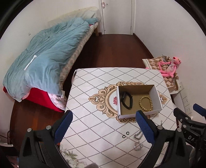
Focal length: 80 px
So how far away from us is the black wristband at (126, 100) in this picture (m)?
around 0.350 m

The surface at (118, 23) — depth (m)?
around 1.634 m

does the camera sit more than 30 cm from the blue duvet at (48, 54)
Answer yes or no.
yes

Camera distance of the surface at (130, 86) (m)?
around 0.317 m

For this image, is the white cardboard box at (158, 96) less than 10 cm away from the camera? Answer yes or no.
no

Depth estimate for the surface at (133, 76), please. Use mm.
around 428 mm

